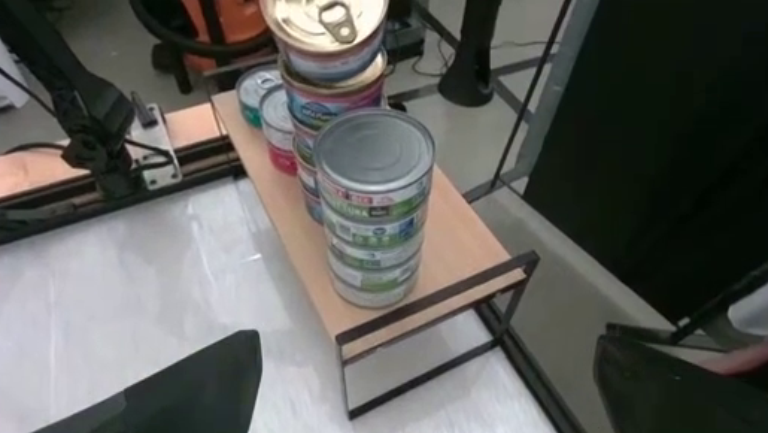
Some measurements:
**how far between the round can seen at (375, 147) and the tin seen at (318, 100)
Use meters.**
0.071 metres

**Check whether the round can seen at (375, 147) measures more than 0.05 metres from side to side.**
Yes

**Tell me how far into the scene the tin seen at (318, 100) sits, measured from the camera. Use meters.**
0.370 metres

